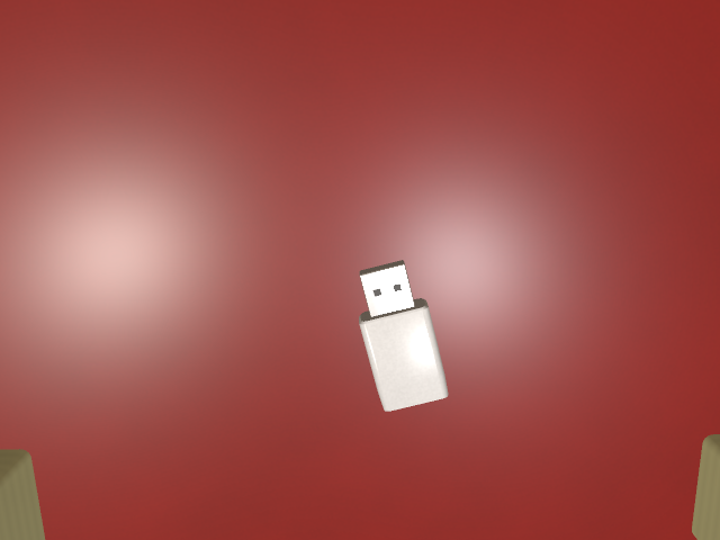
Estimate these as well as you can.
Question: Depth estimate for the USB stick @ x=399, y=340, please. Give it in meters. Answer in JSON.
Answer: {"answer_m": 0.162}

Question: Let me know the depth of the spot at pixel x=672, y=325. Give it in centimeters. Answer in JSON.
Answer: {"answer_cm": 17.1}

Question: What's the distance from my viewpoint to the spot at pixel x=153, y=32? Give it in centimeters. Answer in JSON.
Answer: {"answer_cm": 15.0}

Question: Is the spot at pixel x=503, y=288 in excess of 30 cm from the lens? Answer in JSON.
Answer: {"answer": false}

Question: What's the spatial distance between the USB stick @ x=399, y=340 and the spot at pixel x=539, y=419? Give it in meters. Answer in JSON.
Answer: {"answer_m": 0.050}

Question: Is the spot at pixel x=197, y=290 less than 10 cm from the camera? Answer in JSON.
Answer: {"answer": false}

